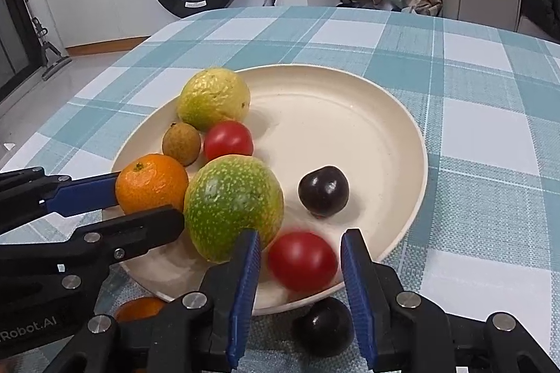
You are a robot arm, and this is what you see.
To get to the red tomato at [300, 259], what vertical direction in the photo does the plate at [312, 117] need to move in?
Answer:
down
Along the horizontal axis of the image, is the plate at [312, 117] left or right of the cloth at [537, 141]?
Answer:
left
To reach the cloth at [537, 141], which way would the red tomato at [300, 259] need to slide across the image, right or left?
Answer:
right
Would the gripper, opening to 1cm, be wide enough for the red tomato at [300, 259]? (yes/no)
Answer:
no
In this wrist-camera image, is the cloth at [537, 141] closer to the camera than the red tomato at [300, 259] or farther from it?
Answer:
farther
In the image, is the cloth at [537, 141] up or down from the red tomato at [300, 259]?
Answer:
up
